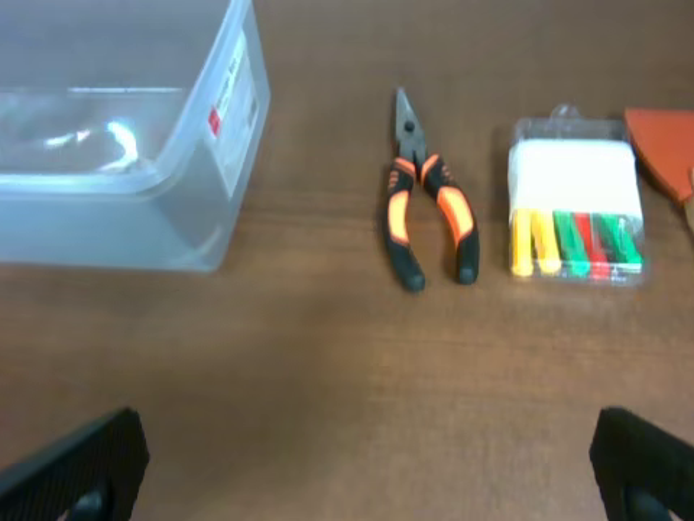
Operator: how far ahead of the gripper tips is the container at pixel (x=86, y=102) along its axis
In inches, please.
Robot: roughly 12.7in
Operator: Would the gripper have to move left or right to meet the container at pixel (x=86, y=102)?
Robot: left
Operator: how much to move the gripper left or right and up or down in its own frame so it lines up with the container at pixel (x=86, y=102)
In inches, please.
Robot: left by 8.9in, then up by 1.2in
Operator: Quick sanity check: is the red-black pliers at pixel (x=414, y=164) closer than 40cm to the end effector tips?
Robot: yes
